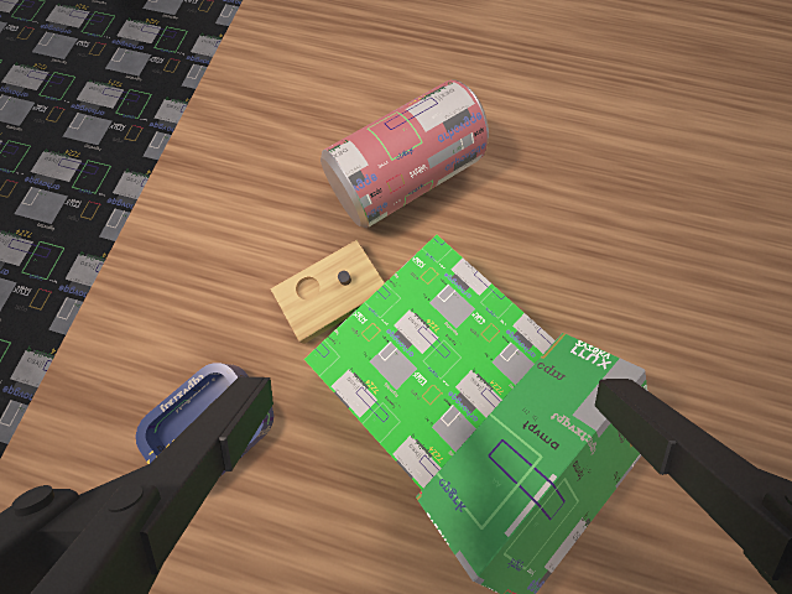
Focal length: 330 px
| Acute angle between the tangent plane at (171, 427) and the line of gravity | 90 degrees |
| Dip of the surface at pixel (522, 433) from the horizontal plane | 44 degrees |
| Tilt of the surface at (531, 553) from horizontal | 46 degrees |
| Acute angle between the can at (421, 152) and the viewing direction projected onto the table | 59 degrees |
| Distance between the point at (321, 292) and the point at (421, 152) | 13 centimeters |
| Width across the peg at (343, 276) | 1 centimeter |
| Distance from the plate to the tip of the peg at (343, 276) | 1 centimeter |
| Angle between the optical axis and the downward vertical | 15 degrees |
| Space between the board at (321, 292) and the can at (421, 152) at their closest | 1 centimeter |
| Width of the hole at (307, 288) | 2 centimeters |
